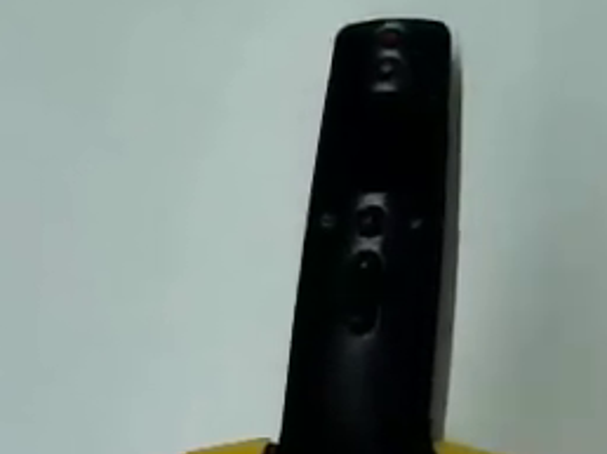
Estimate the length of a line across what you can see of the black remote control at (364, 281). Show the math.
Physical size ≈ 3.5 cm
Edges: (301, 272), (439, 292)
Size in pixels = √((439 - 301)² + (292 - 272)²) = 139 px
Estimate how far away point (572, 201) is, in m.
0.134
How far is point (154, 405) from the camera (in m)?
0.132
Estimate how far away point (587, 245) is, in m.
0.130
